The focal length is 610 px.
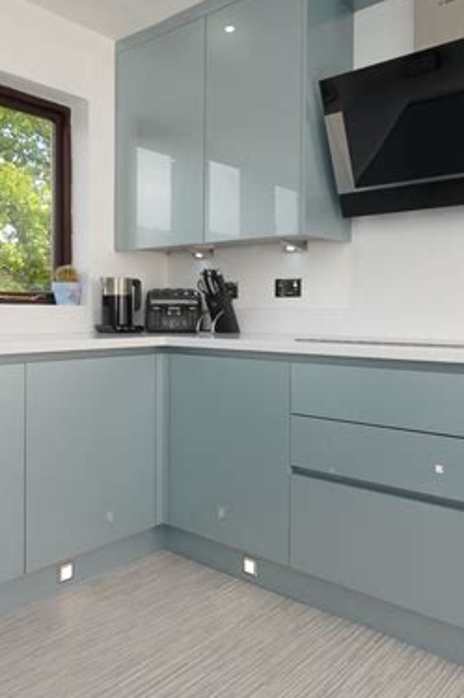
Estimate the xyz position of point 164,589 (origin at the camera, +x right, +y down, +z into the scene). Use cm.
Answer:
(-25, 87, 228)

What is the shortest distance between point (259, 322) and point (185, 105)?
3.49 feet

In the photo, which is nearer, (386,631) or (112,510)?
(386,631)

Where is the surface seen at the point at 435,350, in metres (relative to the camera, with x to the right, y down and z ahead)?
(0.58, 0.00, 1.79)

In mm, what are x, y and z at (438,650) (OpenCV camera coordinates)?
(601, 879, 1884)

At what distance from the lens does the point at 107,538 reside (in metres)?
2.34

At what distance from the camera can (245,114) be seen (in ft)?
8.27

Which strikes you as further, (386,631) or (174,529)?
(174,529)

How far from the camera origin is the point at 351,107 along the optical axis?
2321 millimetres

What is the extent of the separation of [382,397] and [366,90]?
1.18 meters

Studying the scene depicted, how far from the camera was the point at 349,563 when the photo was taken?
2.01m

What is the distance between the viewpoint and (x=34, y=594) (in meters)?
2.15

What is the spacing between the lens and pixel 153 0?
103 inches

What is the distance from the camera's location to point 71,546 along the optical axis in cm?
221

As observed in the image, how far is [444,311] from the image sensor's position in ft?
7.75

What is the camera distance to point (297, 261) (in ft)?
9.08

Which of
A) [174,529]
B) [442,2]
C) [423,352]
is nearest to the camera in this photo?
[423,352]

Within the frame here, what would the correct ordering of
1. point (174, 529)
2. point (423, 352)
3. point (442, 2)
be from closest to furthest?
point (423, 352) < point (442, 2) < point (174, 529)

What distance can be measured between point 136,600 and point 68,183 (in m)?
1.98

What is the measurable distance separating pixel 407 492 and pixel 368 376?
359 millimetres

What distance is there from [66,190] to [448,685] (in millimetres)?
2570

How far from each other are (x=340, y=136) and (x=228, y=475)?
54.4 inches

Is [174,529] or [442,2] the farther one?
[174,529]
